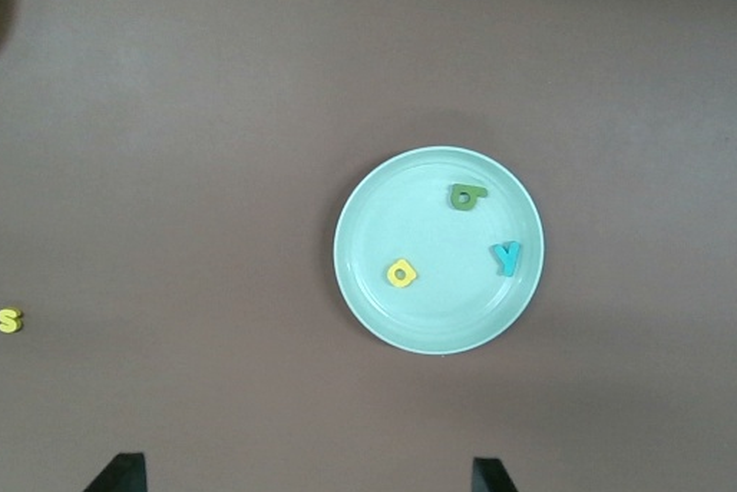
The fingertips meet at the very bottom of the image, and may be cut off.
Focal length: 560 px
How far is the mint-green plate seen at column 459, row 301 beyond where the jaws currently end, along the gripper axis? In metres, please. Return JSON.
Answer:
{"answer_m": 0.387}
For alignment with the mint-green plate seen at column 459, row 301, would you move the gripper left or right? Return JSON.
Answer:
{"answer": "right"}
